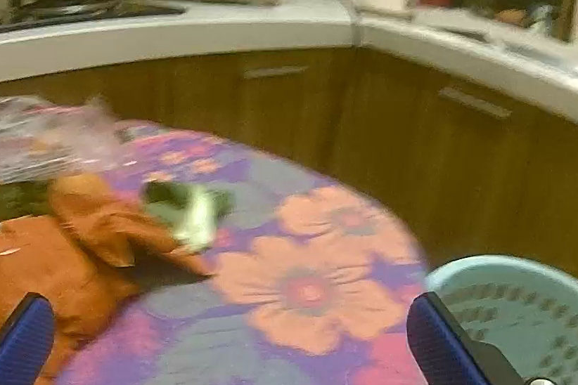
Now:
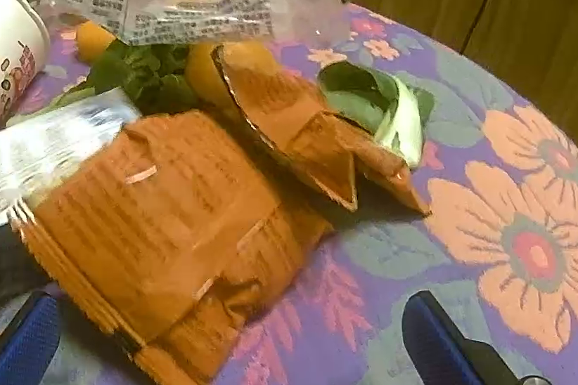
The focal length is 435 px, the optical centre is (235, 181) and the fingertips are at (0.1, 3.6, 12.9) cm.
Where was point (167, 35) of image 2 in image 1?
[23, 175]
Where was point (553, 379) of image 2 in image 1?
[314, 373]
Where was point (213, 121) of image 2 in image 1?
[48, 224]
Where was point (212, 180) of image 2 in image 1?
[50, 256]
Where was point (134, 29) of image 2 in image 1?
[1, 174]
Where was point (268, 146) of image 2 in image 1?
[78, 236]
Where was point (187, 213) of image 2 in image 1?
[34, 274]
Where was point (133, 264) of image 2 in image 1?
[2, 304]
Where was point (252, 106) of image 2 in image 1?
[71, 214]
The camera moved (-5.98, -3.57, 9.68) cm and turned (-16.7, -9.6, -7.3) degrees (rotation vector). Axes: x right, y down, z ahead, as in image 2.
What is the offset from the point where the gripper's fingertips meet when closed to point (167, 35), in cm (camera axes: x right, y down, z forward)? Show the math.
In image 1: (23, 175)
Lens distortion: too large to triangulate
Estimated depth ≈ 15.6 cm
Right of the camera ≈ -2.6 cm
Down from the camera ≈ -5.5 cm
Offset = (right, down, depth) - fingertips = (-2.6, -5.5, 15.6) - (0.1, 3.6, 12.9) = (-2.7, -9.1, 2.7) cm
Is that point where the fingertips would close? no
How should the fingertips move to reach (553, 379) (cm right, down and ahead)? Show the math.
In image 1: (314, 373)
Lens distortion: too large to triangulate
Estimated depth ≈ 12.9 cm
Right of the camera ≈ 13.1 cm
Down from the camera ≈ 8.2 cm
Offset = (right, down, depth) - fingertips = (13.1, 8.2, 12.9) - (0.1, 3.6, 12.9) = (13.0, 4.6, 0.0) cm
Is that point where the fingertips would close? no
